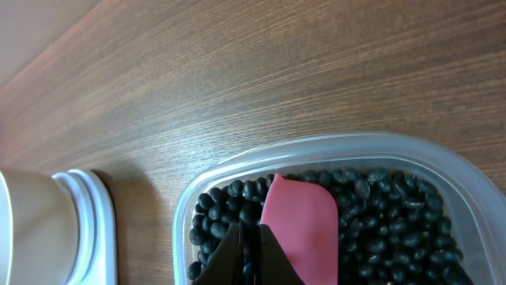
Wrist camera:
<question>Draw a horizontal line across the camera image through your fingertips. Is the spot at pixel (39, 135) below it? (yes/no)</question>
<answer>No.</answer>
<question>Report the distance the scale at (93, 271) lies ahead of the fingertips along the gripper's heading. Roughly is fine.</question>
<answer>5 inches or so.</answer>
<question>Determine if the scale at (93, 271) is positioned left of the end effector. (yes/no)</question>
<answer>yes</answer>
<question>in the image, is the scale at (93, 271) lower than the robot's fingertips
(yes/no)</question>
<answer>Yes.</answer>
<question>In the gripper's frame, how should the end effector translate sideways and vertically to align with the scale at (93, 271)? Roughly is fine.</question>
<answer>It's 7 inches to the left and 7 inches down in the gripper's frame.</answer>
